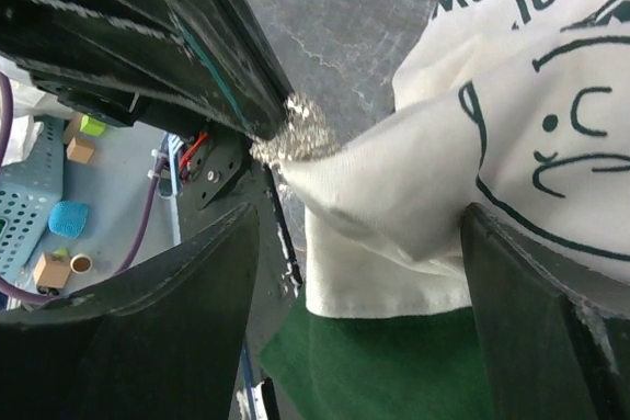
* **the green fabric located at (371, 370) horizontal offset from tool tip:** 0.5 cm to the right.
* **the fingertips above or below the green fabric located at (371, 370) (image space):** Above.
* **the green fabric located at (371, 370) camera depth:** 22.6 cm.
